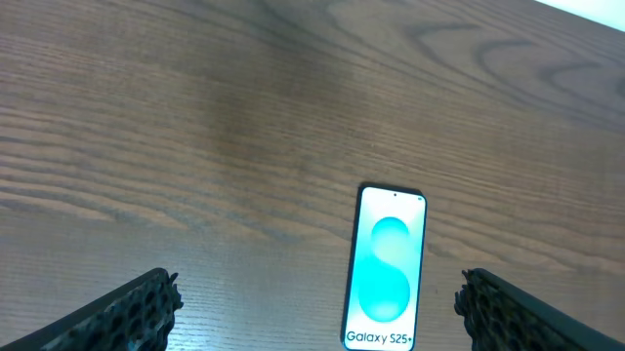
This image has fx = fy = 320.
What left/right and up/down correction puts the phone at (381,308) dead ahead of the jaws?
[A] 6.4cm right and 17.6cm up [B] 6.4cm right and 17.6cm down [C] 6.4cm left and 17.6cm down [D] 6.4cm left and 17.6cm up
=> [B]
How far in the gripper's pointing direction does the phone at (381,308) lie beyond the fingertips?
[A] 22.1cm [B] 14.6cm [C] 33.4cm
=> [B]
